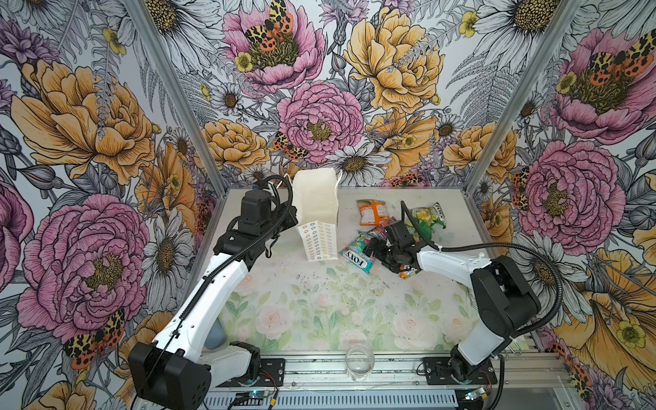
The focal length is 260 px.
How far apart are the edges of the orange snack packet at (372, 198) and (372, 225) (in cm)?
13.1
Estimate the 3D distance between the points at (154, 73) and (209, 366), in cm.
85.9
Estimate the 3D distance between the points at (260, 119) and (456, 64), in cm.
71.8
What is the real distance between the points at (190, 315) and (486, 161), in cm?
120.3
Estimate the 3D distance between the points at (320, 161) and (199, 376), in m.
0.902
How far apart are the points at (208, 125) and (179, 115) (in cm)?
10.3
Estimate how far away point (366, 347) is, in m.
0.804
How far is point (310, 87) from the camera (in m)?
0.916
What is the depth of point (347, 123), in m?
1.018
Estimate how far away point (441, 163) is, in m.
1.178
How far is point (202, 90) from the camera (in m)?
0.916
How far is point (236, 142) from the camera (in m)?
1.078
